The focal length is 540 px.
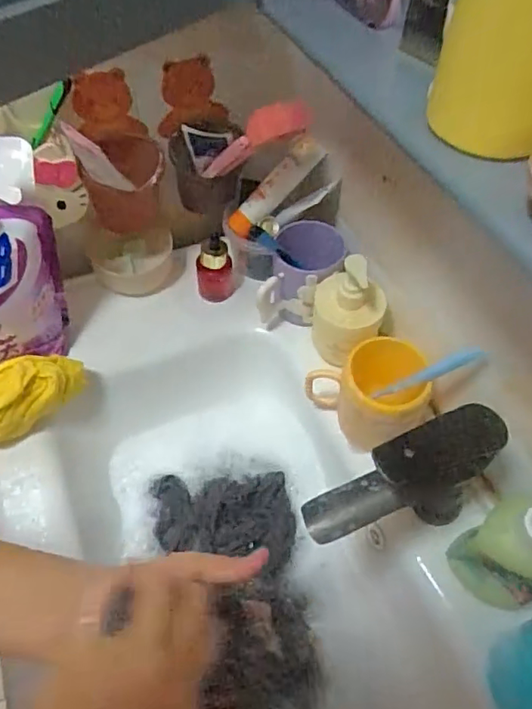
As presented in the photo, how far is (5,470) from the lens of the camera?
1.957 ft

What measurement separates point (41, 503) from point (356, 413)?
35.8 cm

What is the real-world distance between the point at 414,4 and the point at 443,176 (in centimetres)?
17.7

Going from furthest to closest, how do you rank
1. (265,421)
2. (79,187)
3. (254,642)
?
(265,421) > (79,187) > (254,642)

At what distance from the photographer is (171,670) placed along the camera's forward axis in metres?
0.332

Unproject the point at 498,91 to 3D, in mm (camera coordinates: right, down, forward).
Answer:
(150, -170, 339)

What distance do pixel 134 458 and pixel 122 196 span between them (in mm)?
331

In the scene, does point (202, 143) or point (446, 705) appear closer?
point (446, 705)

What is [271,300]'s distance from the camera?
64.3 centimetres

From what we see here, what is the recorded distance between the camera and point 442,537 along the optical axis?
1.798 ft

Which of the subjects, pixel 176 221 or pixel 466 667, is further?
pixel 176 221

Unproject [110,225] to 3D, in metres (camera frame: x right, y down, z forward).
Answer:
(-0.206, -0.172, 0.718)

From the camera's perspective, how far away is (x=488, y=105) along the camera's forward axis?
35.1cm

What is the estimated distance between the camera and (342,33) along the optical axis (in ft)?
1.439

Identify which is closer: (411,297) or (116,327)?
(411,297)

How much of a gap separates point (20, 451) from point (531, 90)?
1.898 ft

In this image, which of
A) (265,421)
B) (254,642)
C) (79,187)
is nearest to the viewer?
(254,642)

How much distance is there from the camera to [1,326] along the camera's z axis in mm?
568

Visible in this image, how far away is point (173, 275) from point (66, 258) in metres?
0.143

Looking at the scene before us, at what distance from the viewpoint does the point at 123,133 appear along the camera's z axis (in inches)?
25.72

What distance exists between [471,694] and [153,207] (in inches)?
25.27

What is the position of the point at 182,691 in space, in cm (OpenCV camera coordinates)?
(-4.9, 19.7, 33.0)

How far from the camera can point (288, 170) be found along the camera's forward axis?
678 millimetres
